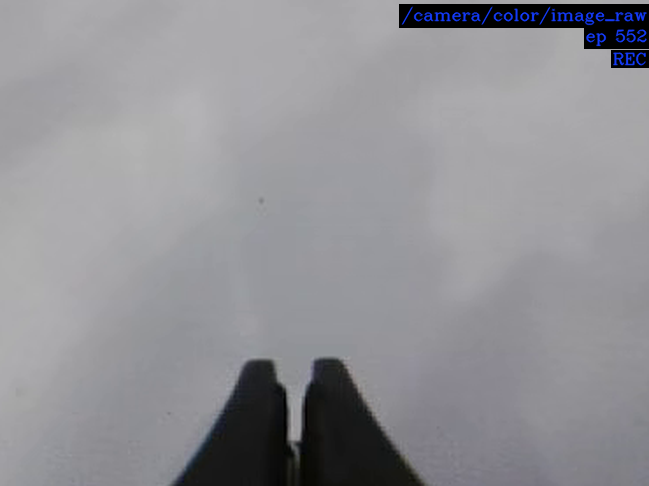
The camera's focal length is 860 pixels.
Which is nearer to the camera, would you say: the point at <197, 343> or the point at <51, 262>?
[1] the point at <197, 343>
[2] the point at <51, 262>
1

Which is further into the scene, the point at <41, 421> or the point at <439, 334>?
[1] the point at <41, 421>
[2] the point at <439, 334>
1

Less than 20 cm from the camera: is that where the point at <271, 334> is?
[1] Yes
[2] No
2

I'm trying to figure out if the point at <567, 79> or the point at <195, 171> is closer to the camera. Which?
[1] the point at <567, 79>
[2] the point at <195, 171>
1

